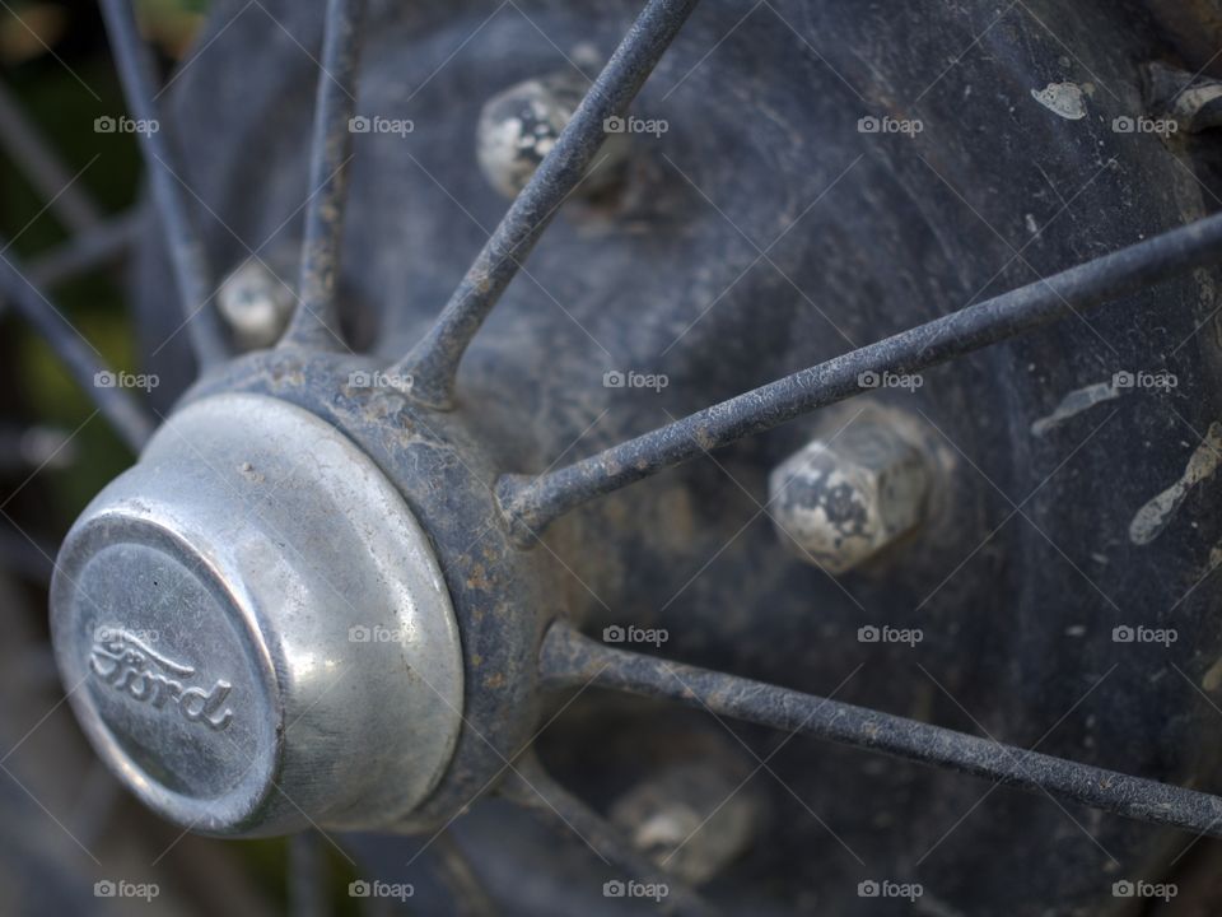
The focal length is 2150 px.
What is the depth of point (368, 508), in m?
0.345
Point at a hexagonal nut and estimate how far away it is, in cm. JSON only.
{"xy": [850, 494], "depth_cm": 36.4}
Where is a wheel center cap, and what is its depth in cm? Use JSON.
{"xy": [261, 628], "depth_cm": 33.5}
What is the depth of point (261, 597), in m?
0.336
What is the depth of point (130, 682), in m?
0.357
